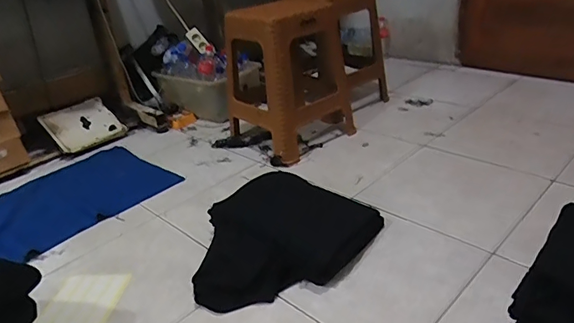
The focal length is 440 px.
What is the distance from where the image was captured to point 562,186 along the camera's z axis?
117.6cm

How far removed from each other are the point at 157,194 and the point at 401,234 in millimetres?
712

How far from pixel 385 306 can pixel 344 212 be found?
27.8cm

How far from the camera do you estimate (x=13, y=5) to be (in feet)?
4.708

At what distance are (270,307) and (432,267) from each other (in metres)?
0.365

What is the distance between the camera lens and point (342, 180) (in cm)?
130.1

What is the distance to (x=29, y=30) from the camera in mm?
1506

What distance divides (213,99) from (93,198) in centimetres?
57.3

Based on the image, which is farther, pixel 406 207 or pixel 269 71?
pixel 269 71

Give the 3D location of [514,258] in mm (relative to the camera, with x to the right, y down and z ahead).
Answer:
(494, 210, 960)

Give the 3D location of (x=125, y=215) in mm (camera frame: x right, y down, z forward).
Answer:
(-454, 150, 1242)

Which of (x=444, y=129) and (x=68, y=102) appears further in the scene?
(x=68, y=102)

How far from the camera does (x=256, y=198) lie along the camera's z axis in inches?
43.46

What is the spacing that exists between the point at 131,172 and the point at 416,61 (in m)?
1.439

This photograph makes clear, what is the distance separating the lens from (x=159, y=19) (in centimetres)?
199.4

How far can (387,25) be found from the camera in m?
2.078

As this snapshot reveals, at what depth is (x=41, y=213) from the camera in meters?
1.286

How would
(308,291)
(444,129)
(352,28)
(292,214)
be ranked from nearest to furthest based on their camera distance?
(308,291) < (292,214) < (444,129) < (352,28)

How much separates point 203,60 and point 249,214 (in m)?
0.820

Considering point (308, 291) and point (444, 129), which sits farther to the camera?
point (444, 129)

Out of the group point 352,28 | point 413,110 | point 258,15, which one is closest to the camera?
point 258,15

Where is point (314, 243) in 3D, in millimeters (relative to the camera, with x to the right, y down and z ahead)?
(66, 194, 1047)

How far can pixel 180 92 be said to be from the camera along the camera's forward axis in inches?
68.32
